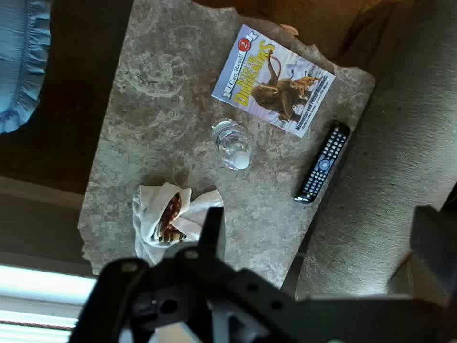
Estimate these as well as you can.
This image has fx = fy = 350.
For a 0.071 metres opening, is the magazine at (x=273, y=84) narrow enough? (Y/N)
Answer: N.
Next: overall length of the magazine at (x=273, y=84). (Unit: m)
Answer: It comes to about 0.227 metres.
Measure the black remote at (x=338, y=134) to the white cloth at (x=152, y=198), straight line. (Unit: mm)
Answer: That's roughly 444 millimetres.
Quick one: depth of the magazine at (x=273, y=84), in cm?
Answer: 74.6 centimetres from the camera.
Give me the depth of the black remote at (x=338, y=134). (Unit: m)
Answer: 0.813 metres, roughly.
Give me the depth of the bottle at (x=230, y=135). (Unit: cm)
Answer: 72.1 centimetres from the camera.
